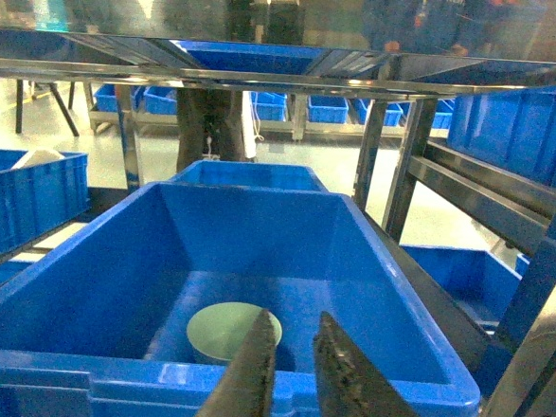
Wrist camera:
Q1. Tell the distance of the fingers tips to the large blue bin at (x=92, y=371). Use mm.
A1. Roughly 174 millimeters.

